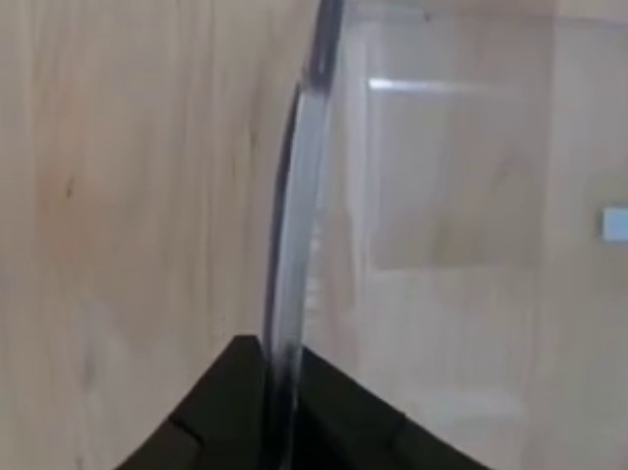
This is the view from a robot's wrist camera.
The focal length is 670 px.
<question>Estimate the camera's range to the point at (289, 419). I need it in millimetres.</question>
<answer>85 millimetres.</answer>
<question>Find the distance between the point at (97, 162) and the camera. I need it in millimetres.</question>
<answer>169 millimetres.</answer>
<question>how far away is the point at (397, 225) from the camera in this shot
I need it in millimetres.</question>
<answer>189 millimetres.</answer>
